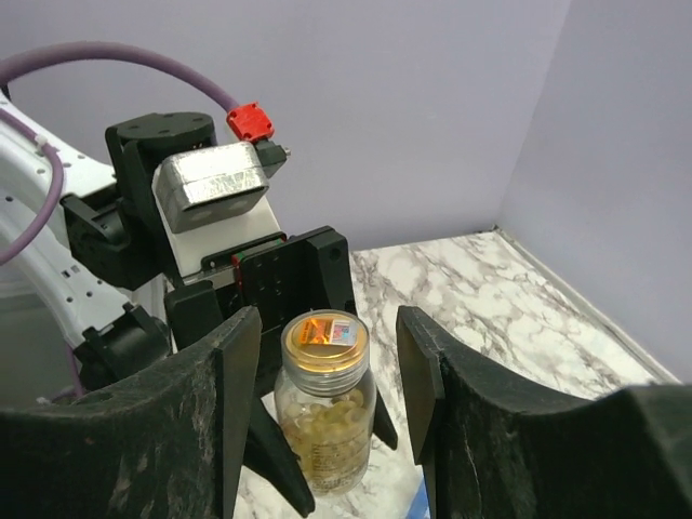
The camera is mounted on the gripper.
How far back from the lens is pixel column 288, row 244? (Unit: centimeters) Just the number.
23.1

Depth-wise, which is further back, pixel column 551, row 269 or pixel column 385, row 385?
pixel column 551, row 269

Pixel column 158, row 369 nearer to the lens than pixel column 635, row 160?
yes

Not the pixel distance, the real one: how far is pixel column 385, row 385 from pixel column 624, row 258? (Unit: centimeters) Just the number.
48.1

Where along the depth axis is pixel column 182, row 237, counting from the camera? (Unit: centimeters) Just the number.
21.1

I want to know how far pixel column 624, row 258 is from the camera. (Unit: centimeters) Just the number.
73.2

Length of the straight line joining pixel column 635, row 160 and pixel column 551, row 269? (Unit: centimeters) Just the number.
27.1

